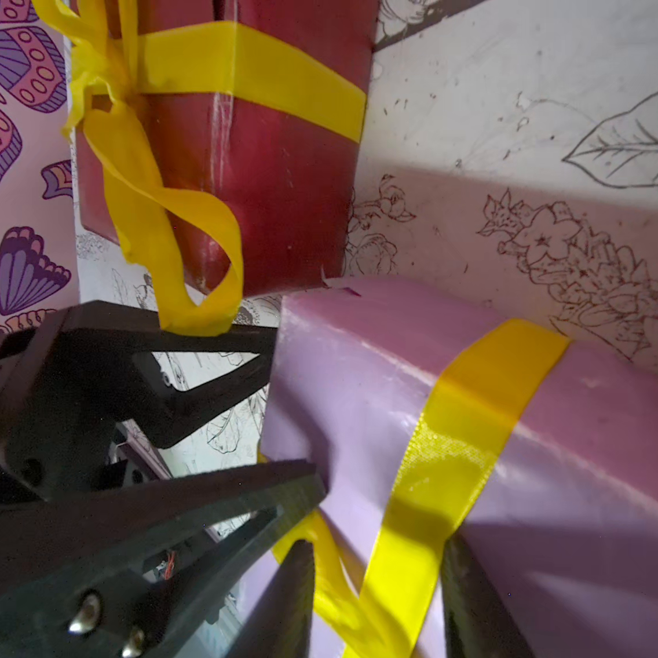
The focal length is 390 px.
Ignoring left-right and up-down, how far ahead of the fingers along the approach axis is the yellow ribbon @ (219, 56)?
Around 9.2 centimetres forward.
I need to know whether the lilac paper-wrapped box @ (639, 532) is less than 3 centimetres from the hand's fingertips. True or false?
false
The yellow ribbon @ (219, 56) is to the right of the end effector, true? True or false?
false
